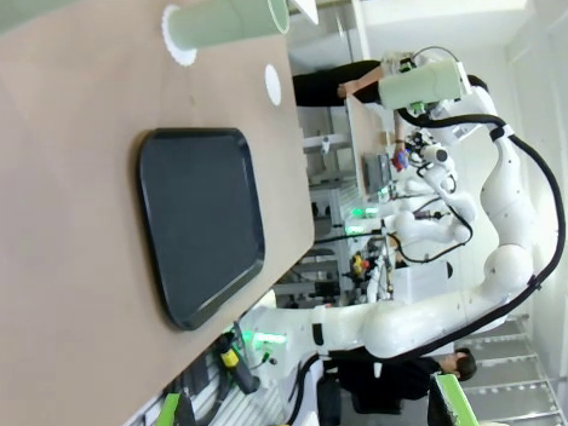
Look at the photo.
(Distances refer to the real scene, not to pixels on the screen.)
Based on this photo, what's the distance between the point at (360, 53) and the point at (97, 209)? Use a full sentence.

distance from the point at (360, 53) to the point at (97, 209) is roughly 3501 mm

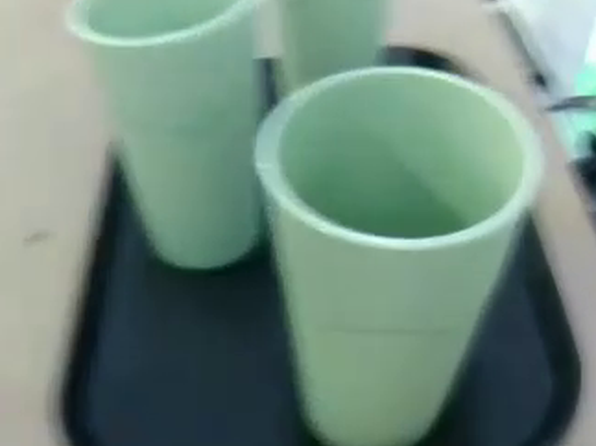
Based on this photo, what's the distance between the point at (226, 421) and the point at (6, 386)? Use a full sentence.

distance from the point at (226, 421) to the point at (6, 386) is roughly 123 mm

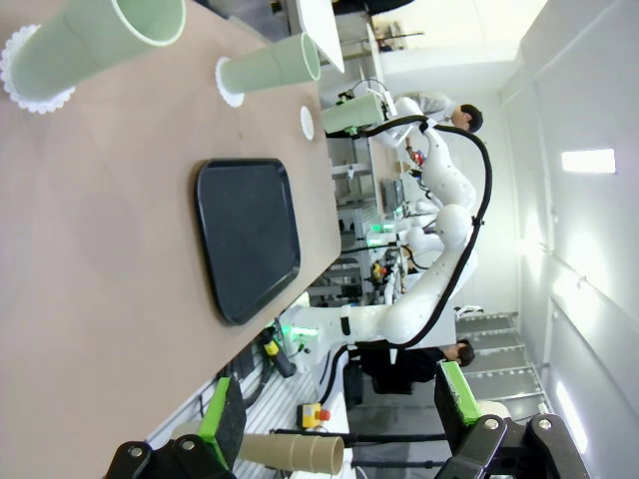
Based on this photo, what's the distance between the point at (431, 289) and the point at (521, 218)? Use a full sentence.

distance from the point at (431, 289) to the point at (521, 218) is roughly 4396 mm

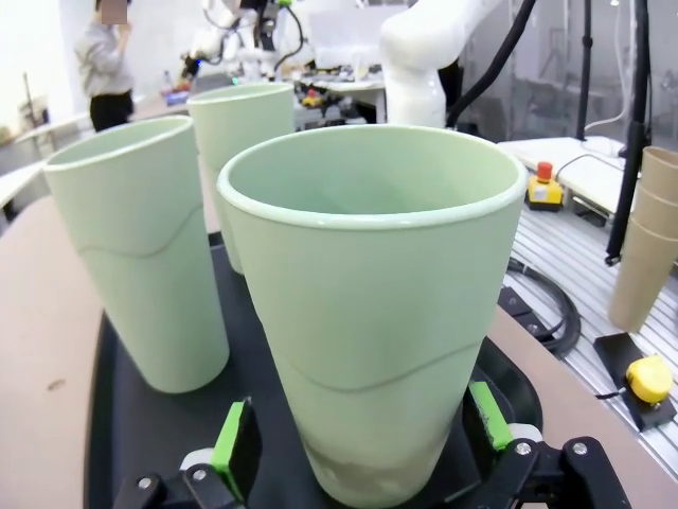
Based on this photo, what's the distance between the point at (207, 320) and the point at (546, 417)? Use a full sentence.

distance from the point at (207, 320) to the point at (546, 417) is roughly 215 mm

